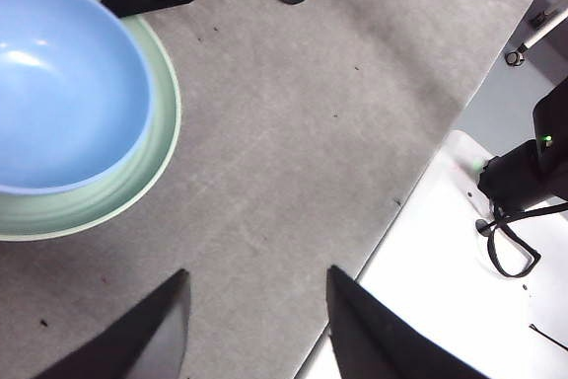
1. In the left-right direction, how far is the blue bowl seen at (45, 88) from the fingers? Round it. Tell me briefly.
Roughly 15 cm to the left for the blue bowl.
2. Would the gripper still be short of the blue bowl after advancing 10 cm in the direction it points? (yes/no)
yes
